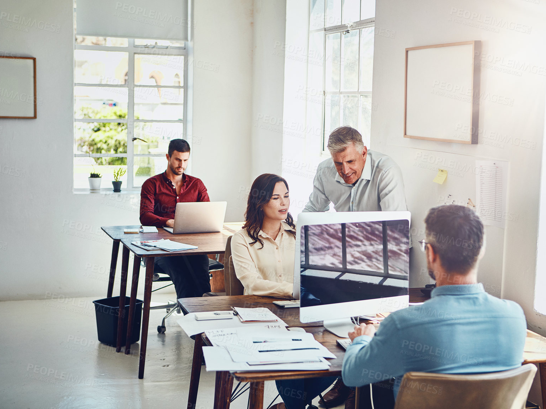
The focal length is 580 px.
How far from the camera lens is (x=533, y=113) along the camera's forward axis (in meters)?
2.44

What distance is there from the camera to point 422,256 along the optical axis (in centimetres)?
331

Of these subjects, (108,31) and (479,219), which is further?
(108,31)

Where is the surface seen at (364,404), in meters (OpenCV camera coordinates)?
(0.34, 0.75, 2.16)

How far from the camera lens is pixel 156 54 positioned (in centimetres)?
560

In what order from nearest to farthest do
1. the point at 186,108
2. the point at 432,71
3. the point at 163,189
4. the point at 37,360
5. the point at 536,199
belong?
the point at 536,199
the point at 432,71
the point at 37,360
the point at 163,189
the point at 186,108

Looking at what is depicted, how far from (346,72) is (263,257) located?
2.19 metres

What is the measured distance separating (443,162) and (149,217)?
2468mm

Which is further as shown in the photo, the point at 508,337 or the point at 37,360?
the point at 37,360

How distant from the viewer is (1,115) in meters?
5.05

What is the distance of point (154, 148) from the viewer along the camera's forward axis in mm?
5714

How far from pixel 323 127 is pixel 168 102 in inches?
67.0

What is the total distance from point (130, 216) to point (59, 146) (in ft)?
2.95

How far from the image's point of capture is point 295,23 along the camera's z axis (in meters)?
5.03

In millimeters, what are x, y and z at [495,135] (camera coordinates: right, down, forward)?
(1027, -320, 2660)

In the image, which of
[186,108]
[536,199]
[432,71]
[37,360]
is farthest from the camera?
[186,108]

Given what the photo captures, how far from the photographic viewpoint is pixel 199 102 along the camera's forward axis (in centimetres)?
560

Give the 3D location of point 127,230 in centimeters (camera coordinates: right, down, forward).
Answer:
(-109, 20, 434)

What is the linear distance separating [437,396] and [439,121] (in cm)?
181

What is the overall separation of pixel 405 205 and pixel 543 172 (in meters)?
0.78

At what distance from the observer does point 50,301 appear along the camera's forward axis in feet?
17.5

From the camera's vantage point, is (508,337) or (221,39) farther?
(221,39)

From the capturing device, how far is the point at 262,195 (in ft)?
9.60
